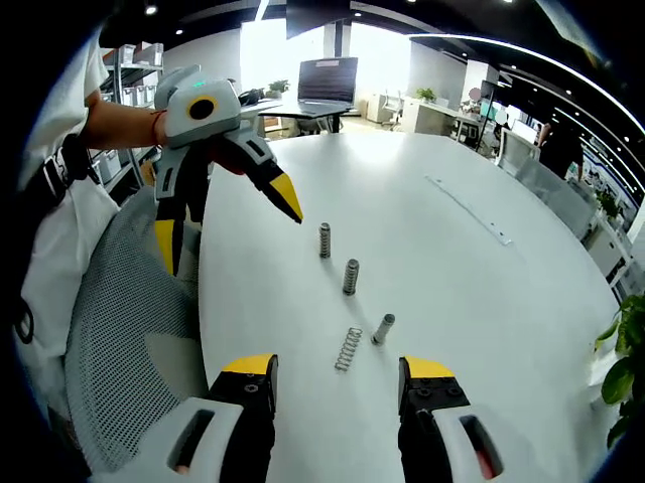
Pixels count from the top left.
**Question:** How far into the scene is the bare pin at pixel <383, 328>, counting from the camera, in cm? Use a full sentence.
**Answer:** The range from the camera to the bare pin at pixel <383, 328> is 20.3 centimeters.

**Question:** What's the camera's distance to the point at <314, 309>, in cm? Use a full sentence.
**Answer:** In this image, the depth of the point at <314, 309> is roughly 26.1 centimeters.

**Question:** Which has more distance from the camera: the point at <329, 87> or the point at <212, 358>? Use a full sentence.
**Answer:** Given the point at <212, 358> and the point at <329, 87>, the farther one from the lens is the point at <329, 87>.

**Question:** Find the depth of the loose spring at pixel <348, 348>. I need it in cm. Use a full sentence.
**Answer:** The loose spring at pixel <348, 348> is at a depth of 22.7 centimeters.

**Question:** What is the distance between the loose spring at pixel <348, 348> and the bare pin at pixel <383, 328>, measured point to point, in cm? Use a full sentence.
**Answer:** The distance from the loose spring at pixel <348, 348> to the bare pin at pixel <383, 328> is 5.2 centimeters.

**Question:** The point at <287, 165> or the point at <372, 82>: which one is farther away from the camera? Use a full sentence.
**Answer:** Checking the point at <287, 165> against the point at <372, 82>, the farther from the camera turns out to be the point at <372, 82>.

**Question:** Estimate how far from the lens the point at <261, 85> is. I need it in cm. Use a full sentence.
**Answer:** From where the picture was taken, the point at <261, 85> is about 275.9 centimeters away.

